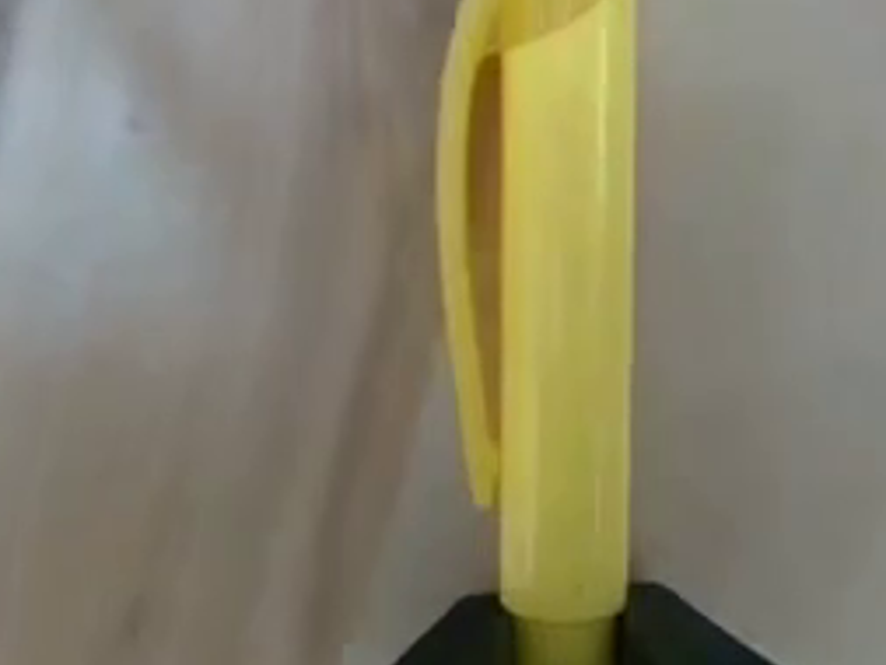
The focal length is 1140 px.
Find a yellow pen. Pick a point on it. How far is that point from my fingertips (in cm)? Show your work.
Where the fingertips would meet: pixel (568, 644), depth: about 11.0 cm
Yellow pen: pixel (569, 222), depth: about 9.1 cm
Ahead = object depth - fingertip depth = 9.1 - 11.0 = -1.9 cm
Right of the fingertips: about -0.2 cm
Down from the fingertips: about -3.7 cm
Straight-line distance = sqrt(ahead^2 + right^2 + down^2) = sqrt((-1.9)^2 + (-0.2)^2 + (-3.7)^2) = 4.2 cm
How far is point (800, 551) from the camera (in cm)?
10.5
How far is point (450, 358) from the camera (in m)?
0.099
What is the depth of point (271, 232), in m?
0.100
